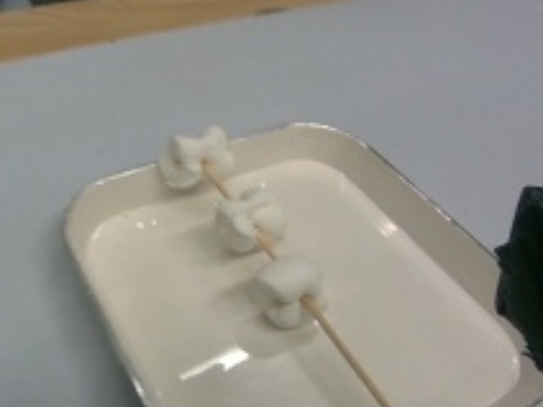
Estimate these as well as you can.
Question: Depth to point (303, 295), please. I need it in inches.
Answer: I'd estimate 8.2 inches.

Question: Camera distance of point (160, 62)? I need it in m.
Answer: I'd say 0.323 meters.

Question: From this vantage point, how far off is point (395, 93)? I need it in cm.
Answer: 34.9 centimeters, roughly.

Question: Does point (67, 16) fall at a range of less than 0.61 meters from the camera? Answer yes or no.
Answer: Yes

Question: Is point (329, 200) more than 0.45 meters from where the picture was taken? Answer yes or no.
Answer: No

